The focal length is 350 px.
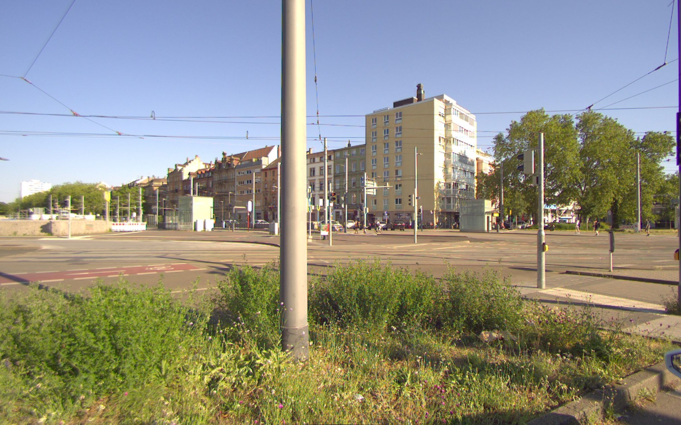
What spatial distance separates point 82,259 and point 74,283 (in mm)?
5756

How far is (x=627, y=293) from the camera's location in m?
7.08

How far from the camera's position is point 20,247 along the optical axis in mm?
17377

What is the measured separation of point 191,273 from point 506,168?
61.4 m

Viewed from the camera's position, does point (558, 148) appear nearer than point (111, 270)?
No

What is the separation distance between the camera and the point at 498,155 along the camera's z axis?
65.0 meters

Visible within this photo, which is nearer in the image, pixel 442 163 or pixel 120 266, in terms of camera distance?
pixel 120 266

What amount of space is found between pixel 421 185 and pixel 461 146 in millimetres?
13530

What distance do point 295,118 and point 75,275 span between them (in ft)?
28.9

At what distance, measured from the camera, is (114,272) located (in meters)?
9.50

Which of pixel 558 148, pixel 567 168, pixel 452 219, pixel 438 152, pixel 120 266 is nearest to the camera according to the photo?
pixel 120 266

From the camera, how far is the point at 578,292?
7294 millimetres

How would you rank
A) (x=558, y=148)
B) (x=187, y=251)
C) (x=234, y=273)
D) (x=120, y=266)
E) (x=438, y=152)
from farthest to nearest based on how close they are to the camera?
(x=438, y=152) > (x=558, y=148) > (x=187, y=251) > (x=120, y=266) > (x=234, y=273)

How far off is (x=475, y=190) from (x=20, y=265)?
207ft

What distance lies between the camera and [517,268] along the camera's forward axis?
11.0m

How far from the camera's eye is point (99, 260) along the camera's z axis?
480 inches

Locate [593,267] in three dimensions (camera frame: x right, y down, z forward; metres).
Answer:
(7.36, 1.49, 10.29)

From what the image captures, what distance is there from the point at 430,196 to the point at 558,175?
2029 cm

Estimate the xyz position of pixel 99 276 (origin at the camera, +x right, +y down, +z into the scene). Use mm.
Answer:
(-6204, 1495, 8904)

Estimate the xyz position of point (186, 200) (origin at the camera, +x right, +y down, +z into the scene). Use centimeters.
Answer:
(-1963, -174, 4363)

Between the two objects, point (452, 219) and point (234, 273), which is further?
point (452, 219)

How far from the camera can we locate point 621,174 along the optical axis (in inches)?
2169

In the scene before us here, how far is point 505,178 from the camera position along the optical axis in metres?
60.4
